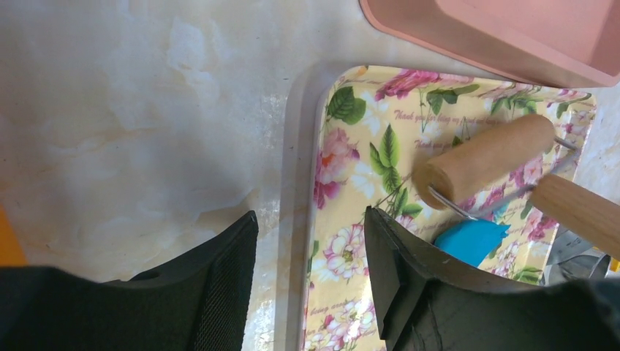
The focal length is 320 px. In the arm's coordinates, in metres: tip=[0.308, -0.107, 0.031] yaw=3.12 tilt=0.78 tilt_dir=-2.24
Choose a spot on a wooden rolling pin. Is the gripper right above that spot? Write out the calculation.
Wooden rolling pin: pixel (466, 168)
Spot straight below the gripper: (298, 205)
Error right in the image ≈ 0.096 m
Error up in the image ≈ 0.014 m
Image right, in the arm's axes = (cos(yaw), sin(yaw)) = (cos(3.12), sin(3.12)) = (-1.000, 0.022)
Image up, in the arm's axes = (-sin(yaw), cos(yaw)) = (-0.022, -1.000)
Move = error right * image right + error up * image up = 0.096 * (-1.000, 0.022) + 0.014 * (-0.022, -1.000) = (-0.096, -0.012) m
New position = tip + move = (0.308, -0.107) + (-0.096, -0.012) = (0.212, -0.119) m
Length of the move = sqrt((-0.096)^2 + (-0.012)^2) = 0.097 m
Lined up (within 0.02 m)? 0.097 >= 0.02, so no
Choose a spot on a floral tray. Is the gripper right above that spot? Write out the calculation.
Floral tray: pixel (399, 113)
Spot straight below the gripper: (298, 205)
Error right in the image ≈ 0.063 m
Error up in the image ≈ 0.044 m
Image right, in the arm's axes = (cos(yaw), sin(yaw)) = (cos(3.12), sin(3.12)) = (-1.000, 0.022)
Image up, in the arm's axes = (-sin(yaw), cos(yaw)) = (-0.022, -1.000)
Move = error right * image right + error up * image up = 0.063 * (-1.000, 0.022) + 0.044 * (-0.022, -1.000) = (-0.064, -0.043) m
New position = tip + move = (0.308, -0.107) + (-0.064, -0.043) = (0.244, -0.150) m
Length of the move = sqrt((-0.064)^2 + (-0.043)^2) = 0.077 m
Lined up (within 0.02 m)? 0.077 >= 0.02, so no
